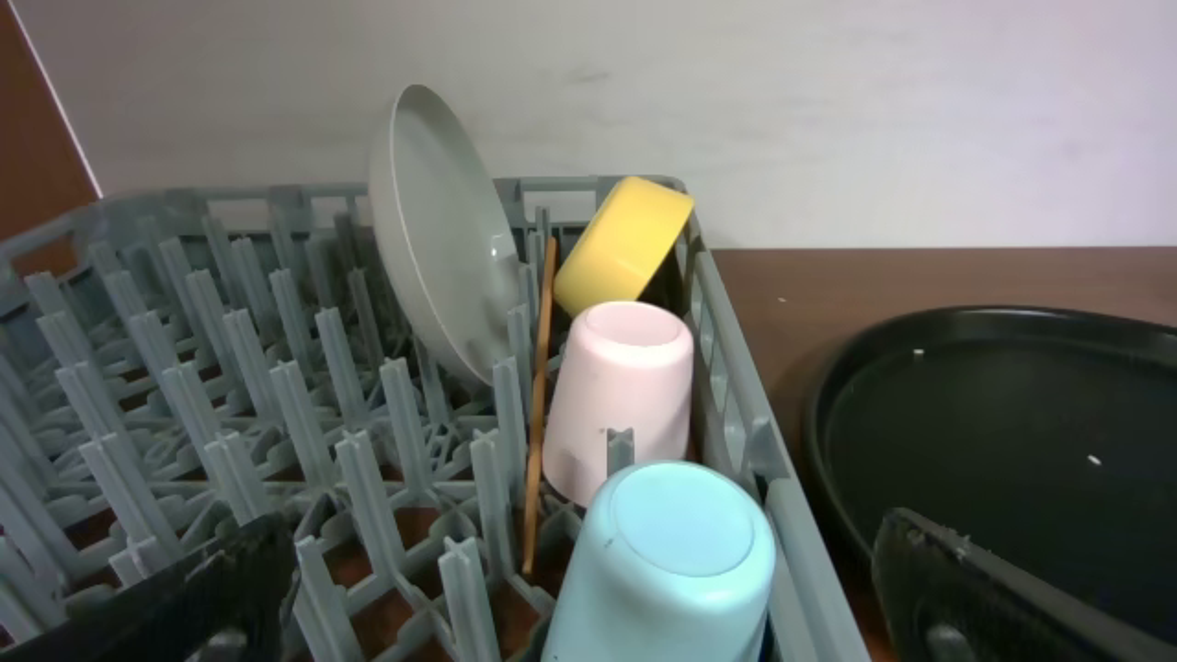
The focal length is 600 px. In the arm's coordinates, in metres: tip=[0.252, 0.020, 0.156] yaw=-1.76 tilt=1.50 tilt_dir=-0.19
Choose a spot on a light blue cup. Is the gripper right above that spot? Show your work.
Light blue cup: pixel (668, 580)
Spot straight below the gripper: below the picture
Error right in the picture ≈ 0.021 m
Error up in the picture ≈ 0.042 m
Picture right, in the arm's axes = (cos(yaw), sin(yaw)) = (cos(-1.76), sin(-1.76)) = (-0.188, -0.982)
Picture up, in the arm's axes = (-sin(yaw), cos(yaw)) = (0.982, -0.188)
Move = error right × picture right + error up × picture up = 0.021 × (-0.188, -0.982) + 0.042 × (0.982, -0.188) = (0.037, -0.029) m
Goal = tip + move = (0.252, 0.020) + (0.037, -0.029) = (0.289, -0.009) m
Length of the move = √(0.037² + (-0.029)²) = 0.047 m
Lined up (within 0.02 m)? 0.047 ≥ 0.02, so no
